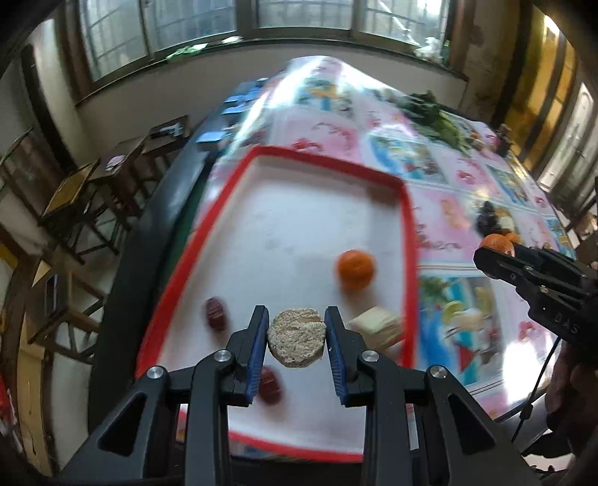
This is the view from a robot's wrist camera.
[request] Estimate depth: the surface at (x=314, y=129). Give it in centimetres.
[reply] Looks like 33.6cm.
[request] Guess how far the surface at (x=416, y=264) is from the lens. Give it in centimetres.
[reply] It's roughly 19.4cm from the lens.
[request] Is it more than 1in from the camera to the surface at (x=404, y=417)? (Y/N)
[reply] Y
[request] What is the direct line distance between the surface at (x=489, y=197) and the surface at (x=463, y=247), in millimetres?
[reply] 177mm
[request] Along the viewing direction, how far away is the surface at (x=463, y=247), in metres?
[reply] I'd say 0.240m.
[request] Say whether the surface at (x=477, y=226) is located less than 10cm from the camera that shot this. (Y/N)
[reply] N
